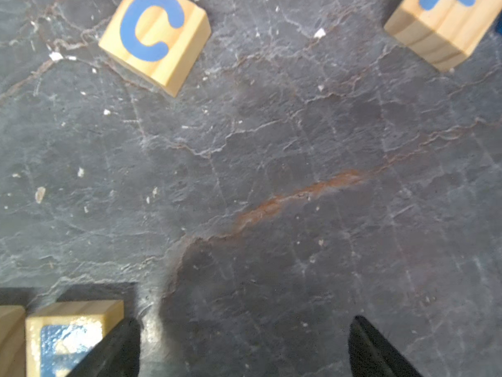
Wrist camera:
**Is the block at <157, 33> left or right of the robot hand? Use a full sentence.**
Horizontally, the block at <157, 33> is offset from the gripper to the left.

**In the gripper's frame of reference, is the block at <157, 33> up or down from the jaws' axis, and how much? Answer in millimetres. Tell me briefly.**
It's 88 mm up in the gripper's frame.

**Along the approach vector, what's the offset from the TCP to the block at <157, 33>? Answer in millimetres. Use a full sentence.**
Measured along the approach axis, the fingertips are short of the block at <157, 33> by 52 mm.

